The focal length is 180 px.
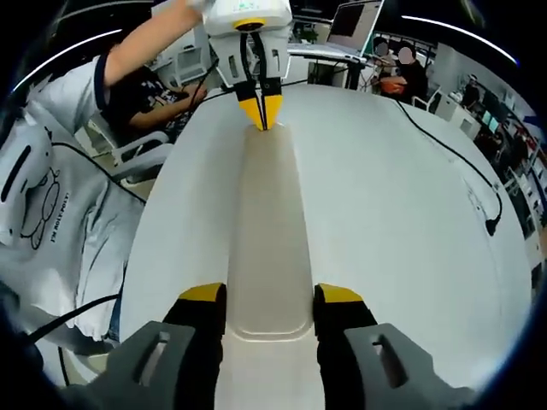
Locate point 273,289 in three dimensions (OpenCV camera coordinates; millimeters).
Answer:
(1, 52, 101)

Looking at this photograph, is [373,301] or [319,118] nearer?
[373,301]

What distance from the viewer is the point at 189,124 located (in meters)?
0.305

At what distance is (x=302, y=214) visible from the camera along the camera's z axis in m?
0.138

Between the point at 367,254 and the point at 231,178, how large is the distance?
0.570ft

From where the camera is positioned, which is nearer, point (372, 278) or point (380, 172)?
point (372, 278)

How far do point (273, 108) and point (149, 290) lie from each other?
0.237 metres

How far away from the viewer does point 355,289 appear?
13.3cm

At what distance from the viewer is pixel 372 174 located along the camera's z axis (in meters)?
0.217

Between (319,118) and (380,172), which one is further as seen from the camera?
(319,118)

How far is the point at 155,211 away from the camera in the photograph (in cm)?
18.3

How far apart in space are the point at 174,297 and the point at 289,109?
36.1cm

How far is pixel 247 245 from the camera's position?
0.397ft

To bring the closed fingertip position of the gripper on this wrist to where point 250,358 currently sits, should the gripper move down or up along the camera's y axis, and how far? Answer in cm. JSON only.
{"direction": "down", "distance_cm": 6.4}

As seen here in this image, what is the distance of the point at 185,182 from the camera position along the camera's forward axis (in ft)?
0.687

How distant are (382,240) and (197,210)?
20.1 cm

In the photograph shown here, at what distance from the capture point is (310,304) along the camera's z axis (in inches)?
3.77

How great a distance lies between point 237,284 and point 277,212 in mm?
61

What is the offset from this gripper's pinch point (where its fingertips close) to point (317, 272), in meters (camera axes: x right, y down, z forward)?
(0.029, 0.004, 0.017)

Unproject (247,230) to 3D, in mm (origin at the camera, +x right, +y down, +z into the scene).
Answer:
(-17, 19, 129)

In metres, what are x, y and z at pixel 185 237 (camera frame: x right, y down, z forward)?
(-0.087, 0.033, 0.165)

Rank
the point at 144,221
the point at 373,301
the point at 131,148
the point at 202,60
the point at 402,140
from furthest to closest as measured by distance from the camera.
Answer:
the point at 202,60, the point at 131,148, the point at 402,140, the point at 144,221, the point at 373,301

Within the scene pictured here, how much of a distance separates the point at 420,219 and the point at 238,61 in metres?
0.285

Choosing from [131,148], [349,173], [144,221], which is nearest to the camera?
[144,221]

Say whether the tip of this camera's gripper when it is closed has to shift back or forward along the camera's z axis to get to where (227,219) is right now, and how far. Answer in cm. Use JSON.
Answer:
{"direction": "forward", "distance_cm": 5.0}

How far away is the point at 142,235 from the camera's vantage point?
0.536 ft

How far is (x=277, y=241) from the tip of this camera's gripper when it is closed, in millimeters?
31
